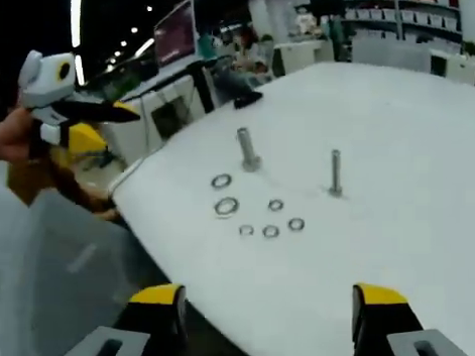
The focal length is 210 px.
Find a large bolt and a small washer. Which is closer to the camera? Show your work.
Large bolt: pixel (251, 162), depth ≈ 33.3 cm
Small washer: pixel (297, 224), depth ≈ 24.0 cm
Comparison: 24.0 < 33.3
Closer to the camera: small washer
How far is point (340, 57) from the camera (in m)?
3.147
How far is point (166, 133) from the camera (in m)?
2.019
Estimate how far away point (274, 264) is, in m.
0.208
